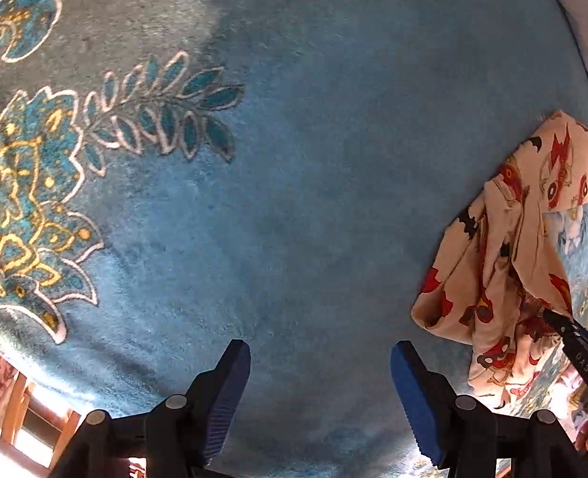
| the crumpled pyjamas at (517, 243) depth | 19.9 centimetres |
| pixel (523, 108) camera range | 17.7 centimetres |
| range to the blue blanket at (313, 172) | 16.4 centimetres |
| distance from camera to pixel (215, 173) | 15.3 centimetres |
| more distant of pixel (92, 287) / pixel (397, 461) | pixel (397, 461) |
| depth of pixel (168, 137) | 14.5 centimetres |
